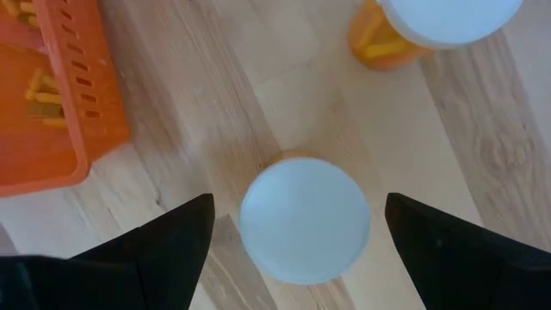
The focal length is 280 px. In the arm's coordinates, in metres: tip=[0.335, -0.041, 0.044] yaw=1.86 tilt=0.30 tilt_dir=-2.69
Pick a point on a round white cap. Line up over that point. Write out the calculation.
Round white cap: pixel (305, 218)
Where the gripper would land: (303, 206)
Error right in the picture ~ 0.000 m
Error up in the picture ~ -0.001 m
Picture right, in the arm's axes = (cos(yaw), sin(yaw)) = (cos(1.86), sin(1.86)) = (-0.285, 0.958)
Picture up, in the arm's axes = (-sin(yaw), cos(yaw)) = (-0.958, -0.285)
Move = error right * picture right + error up * picture up = 0.000 * (-0.285, 0.958) + (-0.001) * (-0.958, -0.285) = (0.001, 0.000) m
Goal = tip + move = (0.335, -0.041) + (0.001, 0.000) = (0.336, -0.041) m
Length of the move = sqrt(0.001**2 + 0.000**2) = 0.001 m
Lined up already (within 0.02 m)? 0.001 < 0.02, so yes
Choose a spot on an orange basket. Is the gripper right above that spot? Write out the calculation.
Orange basket: pixel (48, 153)
Where the gripper would land: (303, 206)
Error right in the picture ~ -0.145 m
Error up in the picture ~ 0.019 m
Picture right, in the arm's axes = (cos(yaw), sin(yaw)) = (cos(1.86), sin(1.86)) = (-0.285, 0.958)
Picture up, in the arm's axes = (-sin(yaw), cos(yaw)) = (-0.958, -0.285)
Move = error right * picture right + error up * picture up = -0.145 * (-0.285, 0.958) + 0.019 * (-0.958, -0.285) = (0.023, -0.144) m
Goal = tip + move = (0.335, -0.041) + (0.023, -0.144) = (0.358, -0.185) m
Length of the move = sqrt(0.023**2 + (-0.144)**2) = 0.146 m
Lined up (within 0.02 m)? 0.146 >= 0.02, so no
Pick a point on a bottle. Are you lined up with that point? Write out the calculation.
Bottle: pixel (400, 28)
Where the gripper would land: (303, 206)
Error right in the picture ~ 0.031 m
Error up in the picture ~ 0.062 m
Picture right, in the arm's axes = (cos(yaw), sin(yaw)) = (cos(1.86), sin(1.86)) = (-0.285, 0.958)
Picture up, in the arm's axes = (-sin(yaw), cos(yaw)) = (-0.958, -0.285)
Move = error right * picture right + error up * picture up = 0.031 * (-0.285, 0.958) + 0.062 * (-0.958, -0.285) = (-0.068, 0.012) m
Goal = tip + move = (0.335, -0.041) + (-0.068, 0.012) = (0.267, -0.029) m
Length of the move = sqrt((-0.068)**2 + 0.012**2) = 0.069 m
Lined up (within 0.02 m)? 0.069 >= 0.02, so no
